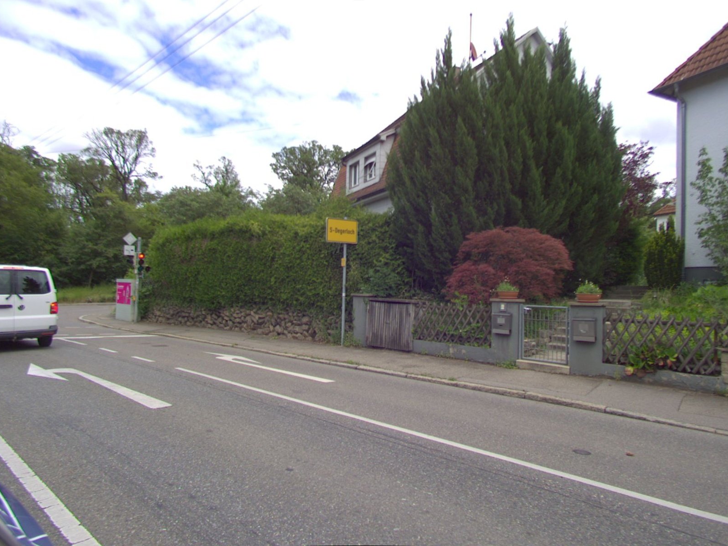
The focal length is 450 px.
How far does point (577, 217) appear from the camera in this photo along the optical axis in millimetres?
12519

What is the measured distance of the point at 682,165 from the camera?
13812 millimetres

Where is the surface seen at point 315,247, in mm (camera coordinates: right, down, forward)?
(-1323, -677, 12541)

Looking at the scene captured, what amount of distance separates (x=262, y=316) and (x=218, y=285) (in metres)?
2.51

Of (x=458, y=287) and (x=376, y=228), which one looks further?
(x=376, y=228)

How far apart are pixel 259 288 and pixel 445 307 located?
6.83m

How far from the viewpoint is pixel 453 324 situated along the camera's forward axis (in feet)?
33.0

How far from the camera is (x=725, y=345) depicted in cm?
757

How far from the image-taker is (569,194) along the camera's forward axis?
39.5 feet

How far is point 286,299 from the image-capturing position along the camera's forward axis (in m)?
13.7

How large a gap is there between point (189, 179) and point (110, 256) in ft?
112

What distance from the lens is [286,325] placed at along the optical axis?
13886mm

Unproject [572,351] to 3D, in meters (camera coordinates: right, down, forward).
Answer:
(3.82, 1.41, 8.35)

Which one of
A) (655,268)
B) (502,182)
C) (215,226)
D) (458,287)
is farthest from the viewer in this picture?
(215,226)

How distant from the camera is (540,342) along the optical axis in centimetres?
980

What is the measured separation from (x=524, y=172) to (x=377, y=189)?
7975mm

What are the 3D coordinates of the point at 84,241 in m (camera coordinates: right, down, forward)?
(-25.63, -2.80, 41.56)

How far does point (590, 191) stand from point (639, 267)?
488 centimetres

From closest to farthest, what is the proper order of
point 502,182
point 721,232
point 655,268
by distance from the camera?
1. point 502,182
2. point 721,232
3. point 655,268

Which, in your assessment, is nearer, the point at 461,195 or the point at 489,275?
the point at 461,195

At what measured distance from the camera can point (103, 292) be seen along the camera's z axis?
4144 centimetres

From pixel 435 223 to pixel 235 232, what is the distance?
6.97 m

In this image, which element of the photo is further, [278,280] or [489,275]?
[278,280]
